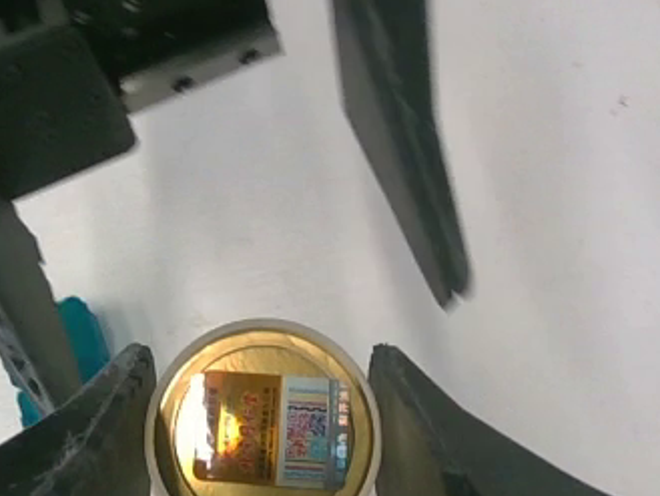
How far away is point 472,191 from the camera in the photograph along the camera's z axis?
35.6 cm

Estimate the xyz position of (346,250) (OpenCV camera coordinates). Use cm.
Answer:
(0.7, 0.1, 34.8)

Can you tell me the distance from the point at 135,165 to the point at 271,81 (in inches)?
3.07

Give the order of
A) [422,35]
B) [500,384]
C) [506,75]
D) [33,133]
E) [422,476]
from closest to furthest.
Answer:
[422,476] < [422,35] < [33,133] < [500,384] < [506,75]

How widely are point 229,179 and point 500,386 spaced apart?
15.2 cm

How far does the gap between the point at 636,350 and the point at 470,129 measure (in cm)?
12.1

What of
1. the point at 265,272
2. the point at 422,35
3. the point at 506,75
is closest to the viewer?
the point at 422,35

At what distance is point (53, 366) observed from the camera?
175 mm

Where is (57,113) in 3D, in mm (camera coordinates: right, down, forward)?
(-69, -34, 193)

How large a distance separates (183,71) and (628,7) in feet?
0.872

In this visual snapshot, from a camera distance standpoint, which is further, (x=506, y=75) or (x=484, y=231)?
(x=506, y=75)

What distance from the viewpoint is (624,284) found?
13.30 inches

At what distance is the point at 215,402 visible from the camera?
0.422ft

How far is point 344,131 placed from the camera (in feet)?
1.215

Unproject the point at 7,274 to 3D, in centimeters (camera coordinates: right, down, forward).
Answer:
(-7.3, 0.6, 17.1)

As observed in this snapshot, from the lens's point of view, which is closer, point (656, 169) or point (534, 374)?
point (534, 374)

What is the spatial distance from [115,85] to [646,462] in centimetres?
24.5

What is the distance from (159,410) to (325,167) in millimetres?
246

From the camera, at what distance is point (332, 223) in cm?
35.3

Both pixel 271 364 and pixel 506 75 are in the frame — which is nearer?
pixel 271 364

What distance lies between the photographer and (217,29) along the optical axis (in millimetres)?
210

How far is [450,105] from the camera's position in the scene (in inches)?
14.69

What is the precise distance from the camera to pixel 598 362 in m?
0.326
